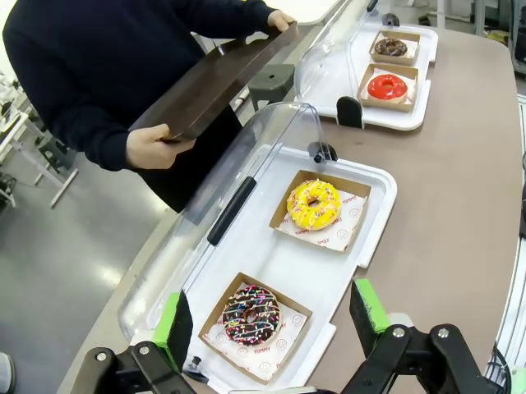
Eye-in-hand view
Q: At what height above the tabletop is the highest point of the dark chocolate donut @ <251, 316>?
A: 0.046 m
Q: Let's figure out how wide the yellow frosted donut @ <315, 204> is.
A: 0.091 m
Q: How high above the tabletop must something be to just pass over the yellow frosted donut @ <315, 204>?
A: 0.040 m
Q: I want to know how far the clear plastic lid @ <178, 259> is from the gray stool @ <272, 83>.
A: 1.522 m
